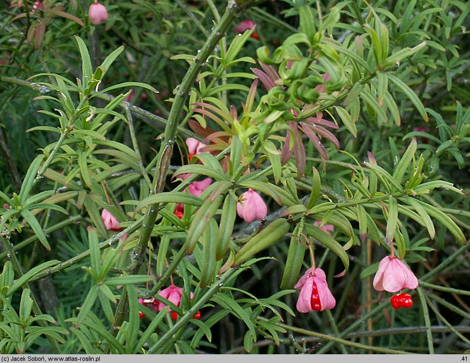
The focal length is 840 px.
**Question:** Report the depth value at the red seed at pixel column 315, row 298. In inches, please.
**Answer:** approx. 10.6 inches

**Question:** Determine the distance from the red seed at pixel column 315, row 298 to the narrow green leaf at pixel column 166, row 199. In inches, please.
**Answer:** approx. 2.5 inches

